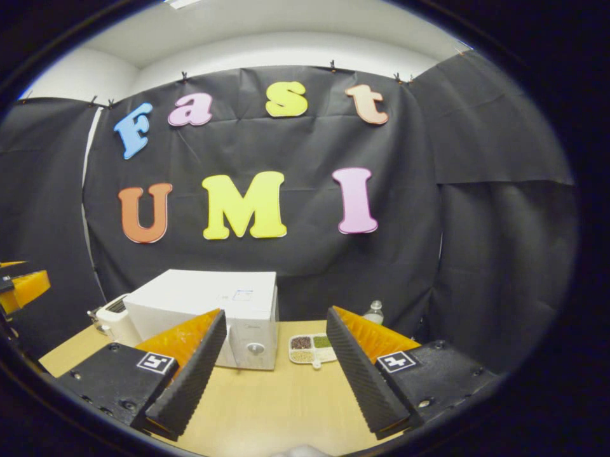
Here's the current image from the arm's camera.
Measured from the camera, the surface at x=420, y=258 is 90.9 cm away.
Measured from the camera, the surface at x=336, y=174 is 84.3 cm away.
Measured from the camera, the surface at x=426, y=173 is 86.8 cm away.
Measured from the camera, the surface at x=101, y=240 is 65.5 cm away.
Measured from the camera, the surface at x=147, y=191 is 71.0 cm away.
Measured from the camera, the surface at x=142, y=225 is 72.2 cm away.
